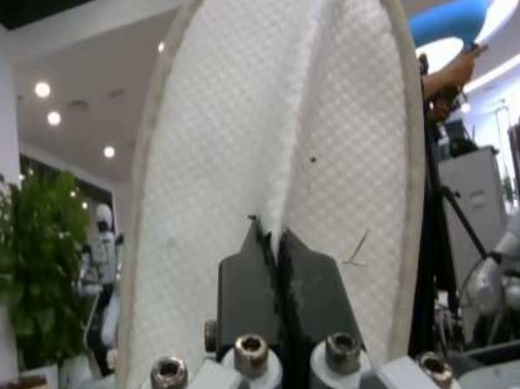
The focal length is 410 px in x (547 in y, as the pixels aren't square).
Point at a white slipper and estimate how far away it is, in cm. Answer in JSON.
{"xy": [273, 137], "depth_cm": 16.5}
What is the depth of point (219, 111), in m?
0.181
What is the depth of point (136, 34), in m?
3.924
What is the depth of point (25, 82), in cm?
418.4
